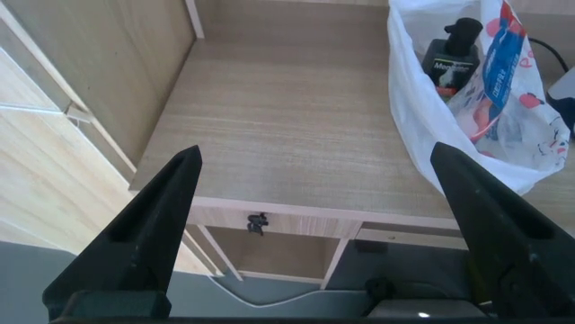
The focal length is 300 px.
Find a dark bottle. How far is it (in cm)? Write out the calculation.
Position in the image: (454, 58)
Edges: (439, 39), (472, 72)
Apparent span = √((472 − 439)² + (72 − 39)²) = 47 px
True span ≈ 6.0 cm
Depth = focal length × true span ÷ apparent span = 300 × 6.0 ÷ 47 = 38.3 cm
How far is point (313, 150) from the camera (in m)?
0.41
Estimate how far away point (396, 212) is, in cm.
36.2
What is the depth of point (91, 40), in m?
0.32
